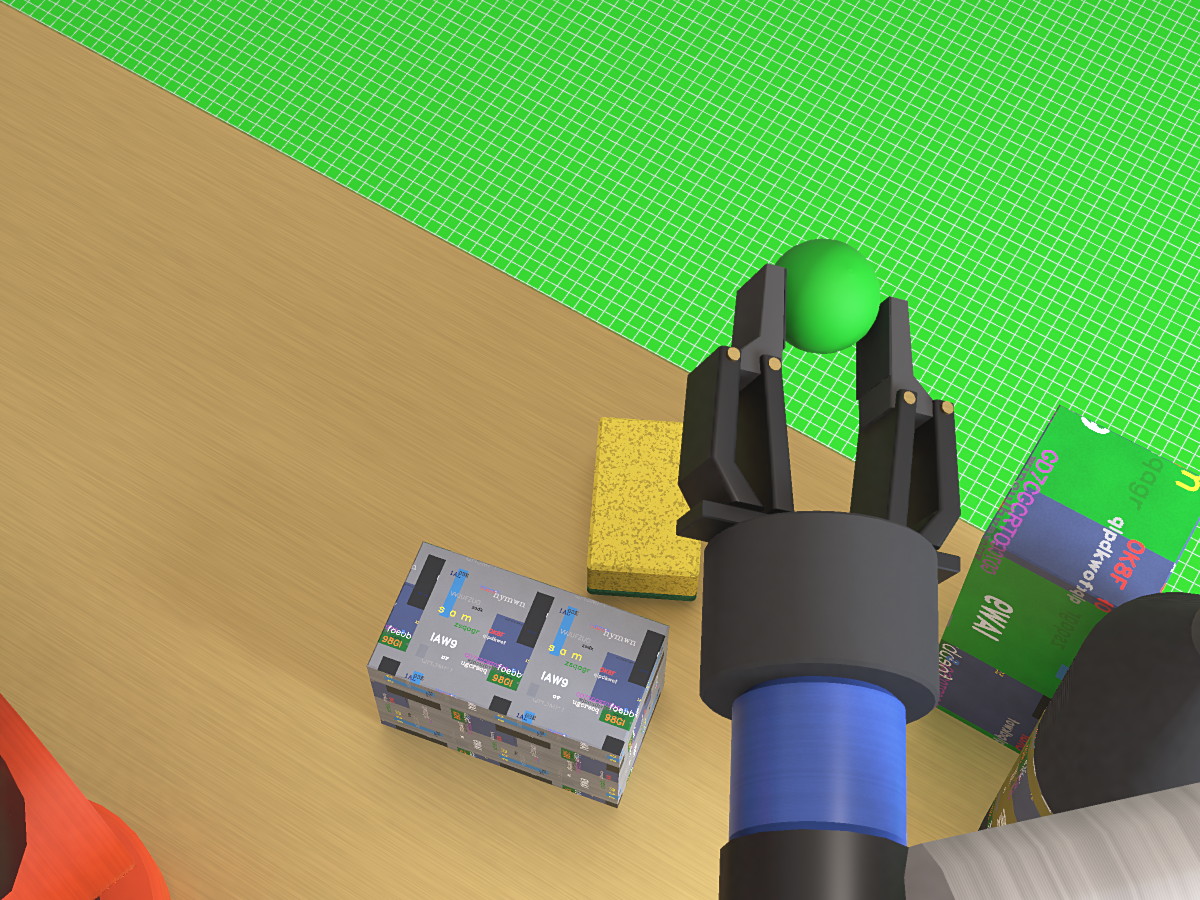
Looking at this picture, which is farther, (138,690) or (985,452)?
(985,452)

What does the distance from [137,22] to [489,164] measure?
380 mm

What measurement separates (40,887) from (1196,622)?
0.46 metres

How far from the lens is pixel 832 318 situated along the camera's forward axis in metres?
0.70

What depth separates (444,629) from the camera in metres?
0.97

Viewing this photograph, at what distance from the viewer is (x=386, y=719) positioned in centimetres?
102.1

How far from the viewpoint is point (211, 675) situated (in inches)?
41.02

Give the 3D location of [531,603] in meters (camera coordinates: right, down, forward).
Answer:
(-0.032, 0.072, 0.974)

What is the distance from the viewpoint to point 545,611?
97.2cm

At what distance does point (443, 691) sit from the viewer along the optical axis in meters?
0.95

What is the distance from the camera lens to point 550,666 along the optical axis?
0.96 m

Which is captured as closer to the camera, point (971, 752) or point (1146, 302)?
point (971, 752)

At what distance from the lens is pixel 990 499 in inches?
69.97

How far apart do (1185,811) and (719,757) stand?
1.649 ft

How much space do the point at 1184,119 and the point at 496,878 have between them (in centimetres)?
124.7

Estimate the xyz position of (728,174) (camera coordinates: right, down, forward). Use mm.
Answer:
(119, -255, 1929)

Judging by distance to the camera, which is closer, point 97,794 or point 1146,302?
point 97,794
